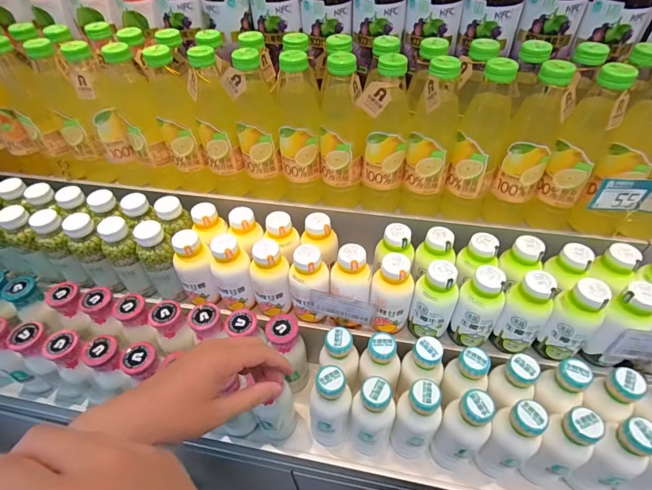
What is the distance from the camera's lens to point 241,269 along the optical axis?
1.928 feet

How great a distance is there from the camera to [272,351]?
37.8cm

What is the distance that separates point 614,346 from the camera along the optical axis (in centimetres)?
53.0

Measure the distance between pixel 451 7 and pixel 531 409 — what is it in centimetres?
56.7

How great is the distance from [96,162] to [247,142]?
0.334 meters

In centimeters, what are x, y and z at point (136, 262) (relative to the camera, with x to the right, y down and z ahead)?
(-31.1, 3.0, 62.6)

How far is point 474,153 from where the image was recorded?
540 mm

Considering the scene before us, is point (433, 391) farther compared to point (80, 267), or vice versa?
point (80, 267)

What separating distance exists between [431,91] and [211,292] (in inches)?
17.89

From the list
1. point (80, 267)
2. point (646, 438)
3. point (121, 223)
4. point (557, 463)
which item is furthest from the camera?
point (80, 267)

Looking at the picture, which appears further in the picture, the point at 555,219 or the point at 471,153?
the point at 555,219

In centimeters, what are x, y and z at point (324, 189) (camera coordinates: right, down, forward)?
(-0.3, -9.7, 66.6)

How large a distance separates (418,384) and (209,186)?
476 mm

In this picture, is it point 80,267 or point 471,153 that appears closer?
point 471,153

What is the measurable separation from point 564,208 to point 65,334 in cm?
78.4

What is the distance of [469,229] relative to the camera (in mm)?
616

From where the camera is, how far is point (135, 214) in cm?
63.0

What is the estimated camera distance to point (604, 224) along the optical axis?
0.598 meters

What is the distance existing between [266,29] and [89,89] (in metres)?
0.293

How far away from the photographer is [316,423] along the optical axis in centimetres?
55.7

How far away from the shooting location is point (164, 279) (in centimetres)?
63.5

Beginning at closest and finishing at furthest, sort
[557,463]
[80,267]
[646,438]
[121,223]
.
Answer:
[646,438], [557,463], [121,223], [80,267]

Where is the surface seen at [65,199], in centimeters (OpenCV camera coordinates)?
(-44.7, -7.9, 65.4)
